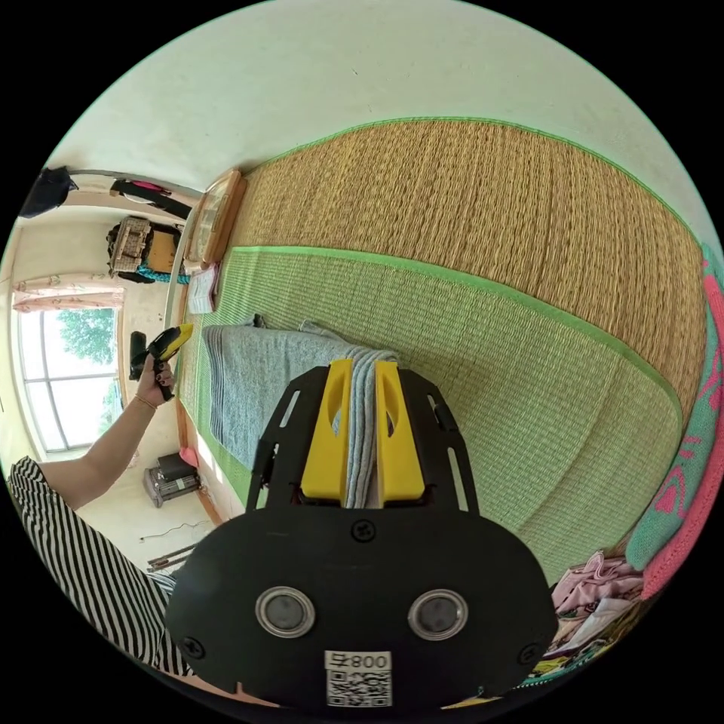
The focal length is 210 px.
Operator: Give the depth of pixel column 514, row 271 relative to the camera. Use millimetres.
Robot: Roughly 197 mm from the viewpoint.
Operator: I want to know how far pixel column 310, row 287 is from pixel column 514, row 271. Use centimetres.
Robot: That's roughly 31.5 cm.
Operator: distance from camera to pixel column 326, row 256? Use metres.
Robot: Roughly 0.331 m.
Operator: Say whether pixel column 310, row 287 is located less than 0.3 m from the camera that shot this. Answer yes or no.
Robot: No.
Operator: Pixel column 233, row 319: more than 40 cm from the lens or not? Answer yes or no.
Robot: Yes.
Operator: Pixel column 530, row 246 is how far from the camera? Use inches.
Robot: Roughly 7.1 in.
